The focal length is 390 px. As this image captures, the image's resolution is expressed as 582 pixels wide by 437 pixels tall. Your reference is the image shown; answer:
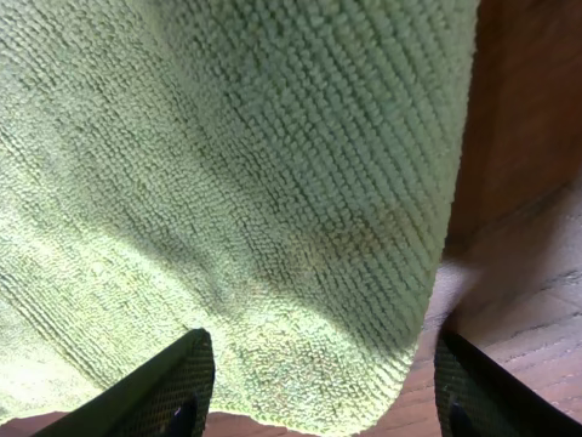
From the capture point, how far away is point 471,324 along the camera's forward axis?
0.084m

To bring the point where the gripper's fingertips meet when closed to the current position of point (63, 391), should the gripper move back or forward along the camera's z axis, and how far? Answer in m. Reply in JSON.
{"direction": "forward", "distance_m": 0.072}

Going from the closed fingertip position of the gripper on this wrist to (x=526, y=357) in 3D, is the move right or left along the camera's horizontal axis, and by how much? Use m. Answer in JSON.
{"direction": "right", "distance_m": 0.045}

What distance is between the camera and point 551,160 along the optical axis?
60 millimetres

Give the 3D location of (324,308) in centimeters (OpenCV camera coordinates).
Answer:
(0.8, 2.0, 8.7)

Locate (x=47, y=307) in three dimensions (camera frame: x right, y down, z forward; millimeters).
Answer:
(-79, 29, 134)

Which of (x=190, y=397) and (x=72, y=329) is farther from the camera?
(x=72, y=329)

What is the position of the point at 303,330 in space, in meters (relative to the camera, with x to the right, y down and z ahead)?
(0.003, 0.027, 0.093)

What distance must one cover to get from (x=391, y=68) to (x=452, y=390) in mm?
65

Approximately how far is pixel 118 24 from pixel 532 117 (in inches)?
2.87

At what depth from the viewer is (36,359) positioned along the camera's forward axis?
0.158 meters

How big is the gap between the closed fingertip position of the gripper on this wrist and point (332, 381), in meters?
0.008

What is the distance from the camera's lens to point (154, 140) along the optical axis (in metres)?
0.084

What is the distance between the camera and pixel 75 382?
15.8 centimetres

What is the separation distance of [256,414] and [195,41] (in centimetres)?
10.3

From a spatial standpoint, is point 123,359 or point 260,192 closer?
point 260,192

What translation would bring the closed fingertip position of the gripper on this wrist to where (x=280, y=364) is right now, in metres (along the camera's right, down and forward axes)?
(-0.010, 0.004, 0.009)

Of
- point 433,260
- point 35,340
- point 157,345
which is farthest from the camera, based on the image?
point 35,340

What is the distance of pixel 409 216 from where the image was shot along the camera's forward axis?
7.0 cm

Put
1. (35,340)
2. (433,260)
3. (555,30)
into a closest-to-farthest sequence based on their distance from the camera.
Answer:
(555,30), (433,260), (35,340)

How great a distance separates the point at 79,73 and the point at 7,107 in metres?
0.025

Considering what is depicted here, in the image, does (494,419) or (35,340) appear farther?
(35,340)

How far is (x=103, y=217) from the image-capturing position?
0.329ft

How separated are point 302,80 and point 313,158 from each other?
0.044 ft

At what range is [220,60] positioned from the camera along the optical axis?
66mm

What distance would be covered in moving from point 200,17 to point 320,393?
89 millimetres

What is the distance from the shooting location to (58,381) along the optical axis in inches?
6.42
